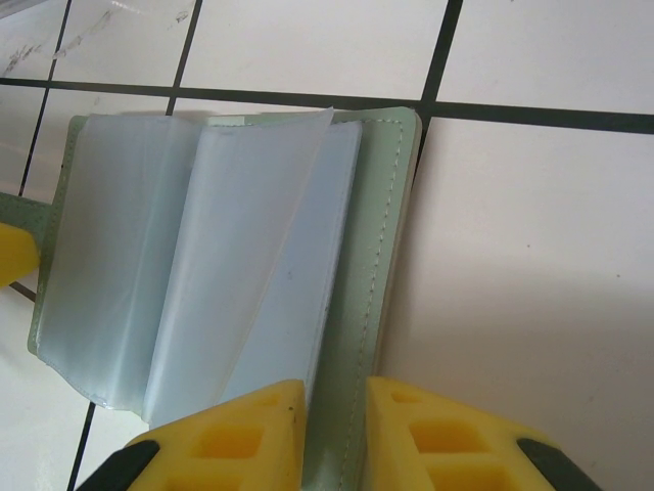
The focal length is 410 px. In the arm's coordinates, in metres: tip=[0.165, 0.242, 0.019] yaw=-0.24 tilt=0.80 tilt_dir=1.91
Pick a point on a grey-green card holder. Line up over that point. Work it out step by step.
Grey-green card holder: pixel (383, 256)
Where the gripper would land: (340, 397)
Gap right in the image ~ 0.013 m
Gap up in the image ~ 0.033 m
Image right, in the arm's axes = (cos(yaw), sin(yaw)) = (cos(-0.24), sin(-0.24)) = (0.971, -0.238)
Image up, in the arm's axes = (-sin(yaw), cos(yaw)) = (0.238, 0.971)
Move = gap right * image right + gap up * image up = 0.013 * (0.971, -0.238) + 0.033 * (0.238, 0.971) = (0.020, 0.029) m
Target = tip + move = (0.165, 0.242) + (0.020, 0.029) = (0.185, 0.271) m
Distance to move = sqrt(0.020**2 + 0.029**2) = 0.035 m
Lined up already (within 0.02 m)? 0.035 >= 0.02, so no
